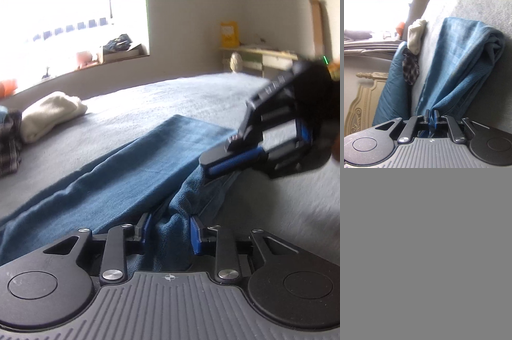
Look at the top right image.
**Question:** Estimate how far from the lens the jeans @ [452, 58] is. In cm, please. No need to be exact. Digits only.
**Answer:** 18

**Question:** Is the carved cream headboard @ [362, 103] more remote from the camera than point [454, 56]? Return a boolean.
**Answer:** True

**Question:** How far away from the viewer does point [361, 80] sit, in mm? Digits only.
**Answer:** 1293

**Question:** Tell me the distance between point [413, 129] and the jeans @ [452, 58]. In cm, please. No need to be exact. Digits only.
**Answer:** 16

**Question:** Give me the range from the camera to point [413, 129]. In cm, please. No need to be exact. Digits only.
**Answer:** 7

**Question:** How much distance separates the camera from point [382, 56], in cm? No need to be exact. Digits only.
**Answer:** 146

